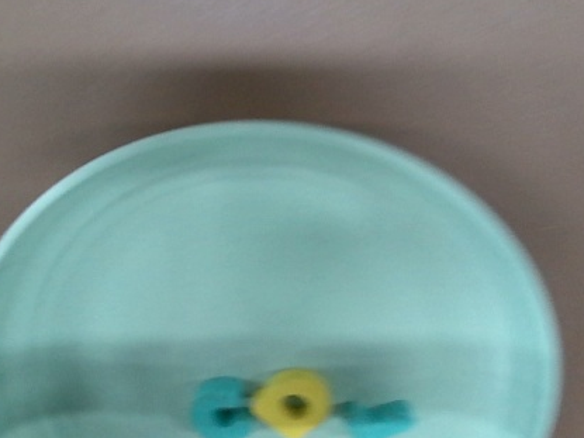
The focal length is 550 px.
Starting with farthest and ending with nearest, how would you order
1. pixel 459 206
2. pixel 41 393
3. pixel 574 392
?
1. pixel 574 392
2. pixel 41 393
3. pixel 459 206

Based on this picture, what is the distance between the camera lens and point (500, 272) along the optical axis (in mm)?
171

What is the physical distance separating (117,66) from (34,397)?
0.117 meters

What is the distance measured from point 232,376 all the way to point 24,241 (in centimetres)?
8.5

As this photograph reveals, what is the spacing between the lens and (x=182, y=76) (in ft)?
0.554

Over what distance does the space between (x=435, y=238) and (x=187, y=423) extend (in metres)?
0.114

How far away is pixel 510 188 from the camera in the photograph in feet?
0.602

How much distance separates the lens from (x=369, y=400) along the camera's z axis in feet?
0.656

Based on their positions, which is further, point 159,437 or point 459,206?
point 159,437

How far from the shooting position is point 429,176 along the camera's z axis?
15.7cm

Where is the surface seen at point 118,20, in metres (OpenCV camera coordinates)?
(-0.051, -0.058, 0.163)

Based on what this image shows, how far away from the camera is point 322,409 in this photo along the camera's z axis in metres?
0.193

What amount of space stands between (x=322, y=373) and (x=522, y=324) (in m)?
0.070

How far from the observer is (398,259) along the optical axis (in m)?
0.181

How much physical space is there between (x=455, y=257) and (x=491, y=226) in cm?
1.9

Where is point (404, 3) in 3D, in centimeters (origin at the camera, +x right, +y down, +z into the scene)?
(3.3, -6.3, 16.5)

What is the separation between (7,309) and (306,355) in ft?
0.333

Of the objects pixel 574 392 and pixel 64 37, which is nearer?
pixel 64 37

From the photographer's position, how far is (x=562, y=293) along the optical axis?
0.644 ft

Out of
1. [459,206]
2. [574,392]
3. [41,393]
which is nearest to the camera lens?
[459,206]

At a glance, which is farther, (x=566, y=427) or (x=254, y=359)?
(x=566, y=427)

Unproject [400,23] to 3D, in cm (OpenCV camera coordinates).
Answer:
(3.2, -5.8, 16.7)

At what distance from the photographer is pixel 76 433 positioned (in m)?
0.196
